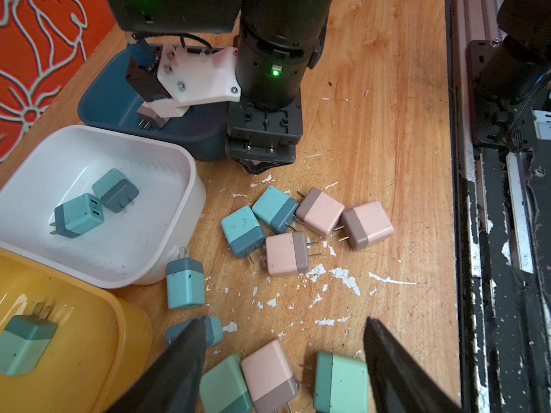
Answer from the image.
Up or down relative to the camera picture to get the arm pointing at the yellow tray at (90, 365)?
=> Down
Robot self-check: advance 7.7cm in gripper direction; still short of the teal plug at (185, 288)? True or false?
=> True
Would a 10cm advance of the TCP along its approach vector fall short of the white tray at (122, 253)? True or false?
=> True
How far forward along the approach axis does the yellow tray at (90, 365) sit relative to the gripper's fingertips?
=> 8.8cm
teleop check: sideways distance from claw to the teal plug at (185, 288)?
=> 9.8cm to the left
Does the yellow tray at (90, 365) sit on the left-hand side of the gripper in this picture? True or false?
=> True
